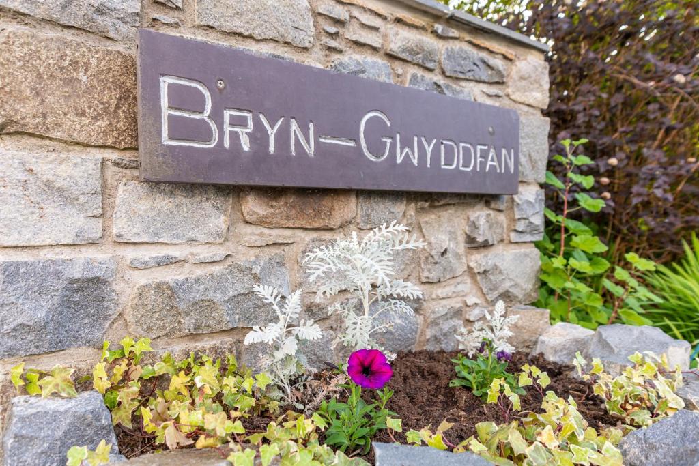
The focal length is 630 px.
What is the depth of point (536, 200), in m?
1.606
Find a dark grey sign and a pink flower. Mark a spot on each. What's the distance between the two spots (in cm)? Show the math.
Dark grey sign: pixel (311, 125), depth: about 111.6 cm
Pink flower: pixel (369, 369), depth: about 95.7 cm
Offset across the image: about 41.0 cm
Depth offset = 111.6 - 95.7 = 15.9 cm
Distance = sqrt(offset across the image^2 + depth offset^2) = sqrt(41.0^2 + 15.9^2) = 44.0 cm
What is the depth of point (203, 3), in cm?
104.9
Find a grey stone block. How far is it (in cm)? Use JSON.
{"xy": [207, 299], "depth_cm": 106.3}
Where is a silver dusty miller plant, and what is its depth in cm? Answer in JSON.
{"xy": [363, 280], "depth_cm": 103.0}
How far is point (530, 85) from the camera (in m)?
1.573
